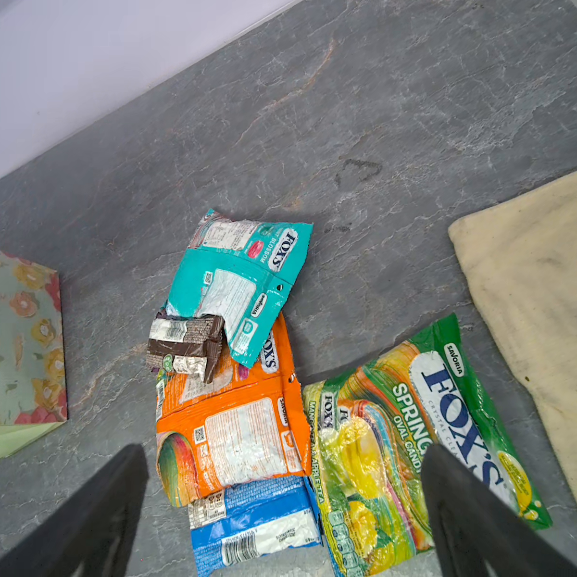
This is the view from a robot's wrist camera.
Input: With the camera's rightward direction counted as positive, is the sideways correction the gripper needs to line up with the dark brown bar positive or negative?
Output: negative
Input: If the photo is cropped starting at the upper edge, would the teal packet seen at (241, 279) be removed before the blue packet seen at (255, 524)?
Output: yes
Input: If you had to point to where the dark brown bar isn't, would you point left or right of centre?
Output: right
